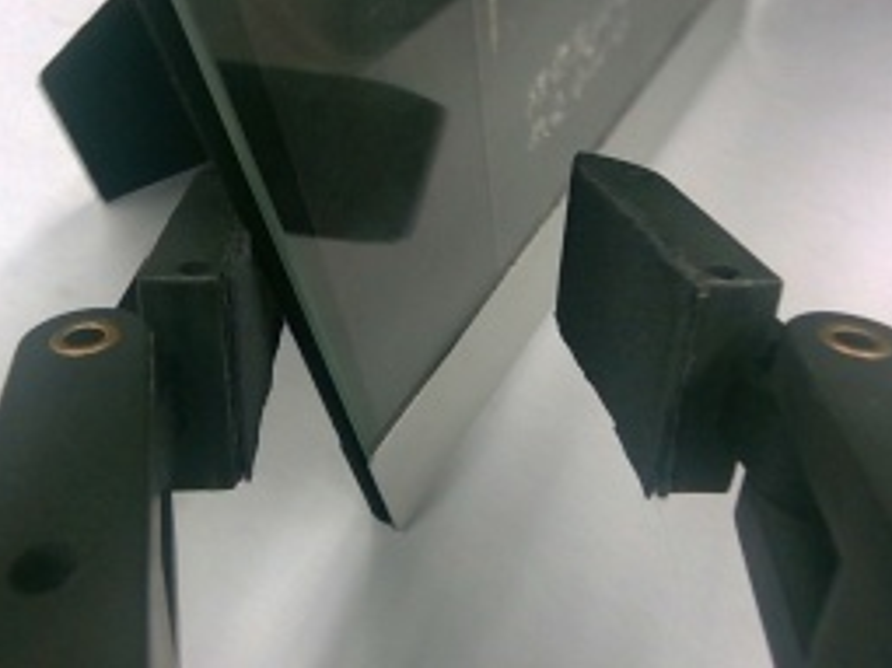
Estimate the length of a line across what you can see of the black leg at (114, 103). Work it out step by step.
Real size ≈ 3.6 cm
Edge pixels: (80, 29), (152, 184)
Apparent size = √((152 − 80)² + (184 − 29)²) = 171 px
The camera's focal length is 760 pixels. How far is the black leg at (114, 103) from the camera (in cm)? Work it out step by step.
Depth = focal length × real size ÷ apparent size = 760 × 3.6 ÷ 171 = 16.0 cm
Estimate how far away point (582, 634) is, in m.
0.124
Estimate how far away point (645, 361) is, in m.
0.087
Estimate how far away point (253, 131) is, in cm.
7.2
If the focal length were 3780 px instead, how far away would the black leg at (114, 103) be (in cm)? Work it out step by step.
Depth = focal length × real size ÷ apparent size = 3780 × 3.6 ÷ 171 = 79.6 cm
